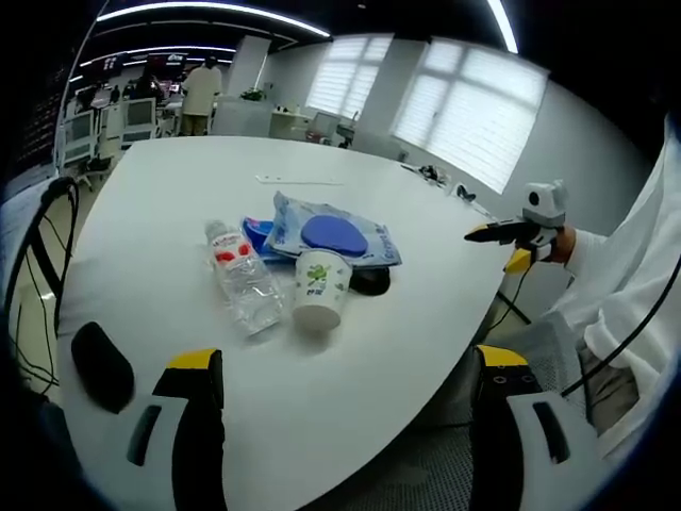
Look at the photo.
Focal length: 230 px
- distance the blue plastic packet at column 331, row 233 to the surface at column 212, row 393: 30.5 cm
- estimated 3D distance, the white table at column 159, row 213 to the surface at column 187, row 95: 251.6 cm
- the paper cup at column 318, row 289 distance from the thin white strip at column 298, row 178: 49.9 cm
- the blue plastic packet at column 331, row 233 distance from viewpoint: 35.4 cm
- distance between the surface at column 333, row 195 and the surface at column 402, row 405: 54.0 cm
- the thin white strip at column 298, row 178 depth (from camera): 64.2 cm
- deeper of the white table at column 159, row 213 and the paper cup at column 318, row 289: the white table
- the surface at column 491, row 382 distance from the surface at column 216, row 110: 183.7 cm
